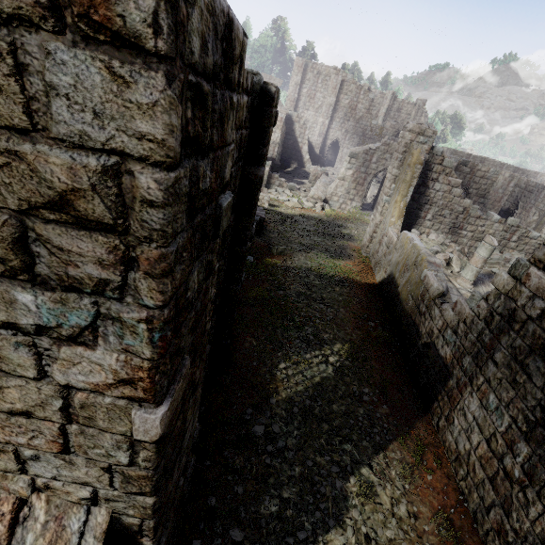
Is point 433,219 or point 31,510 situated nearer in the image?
point 31,510

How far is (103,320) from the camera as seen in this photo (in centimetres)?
148

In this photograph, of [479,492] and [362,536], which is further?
[479,492]

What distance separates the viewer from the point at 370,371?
9.12m

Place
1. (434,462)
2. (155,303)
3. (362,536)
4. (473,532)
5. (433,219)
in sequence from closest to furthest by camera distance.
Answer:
(155,303) → (362,536) → (473,532) → (434,462) → (433,219)

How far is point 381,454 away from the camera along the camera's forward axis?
6815 millimetres

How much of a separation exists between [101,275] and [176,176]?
567 mm

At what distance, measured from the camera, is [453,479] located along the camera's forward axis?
21.8ft

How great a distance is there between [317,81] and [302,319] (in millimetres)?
38618

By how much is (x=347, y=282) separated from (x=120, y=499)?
12714 millimetres

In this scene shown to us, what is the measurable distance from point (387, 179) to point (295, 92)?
29454mm

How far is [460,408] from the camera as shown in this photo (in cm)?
700

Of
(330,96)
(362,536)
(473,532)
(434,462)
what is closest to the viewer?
(362,536)

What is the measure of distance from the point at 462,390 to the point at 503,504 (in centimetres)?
218

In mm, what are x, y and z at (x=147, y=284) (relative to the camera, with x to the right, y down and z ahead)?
(-556, 52, 1361)

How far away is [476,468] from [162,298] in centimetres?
772

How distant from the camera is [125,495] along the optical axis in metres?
2.22

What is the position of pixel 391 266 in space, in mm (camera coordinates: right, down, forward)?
(5328, -279, 13355)

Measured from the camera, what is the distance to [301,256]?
617 inches

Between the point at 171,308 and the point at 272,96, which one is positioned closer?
the point at 171,308

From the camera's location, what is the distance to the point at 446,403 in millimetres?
7521

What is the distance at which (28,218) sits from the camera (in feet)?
4.11

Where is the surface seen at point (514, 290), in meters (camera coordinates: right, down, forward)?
(5.15, 0.37, 6.28)
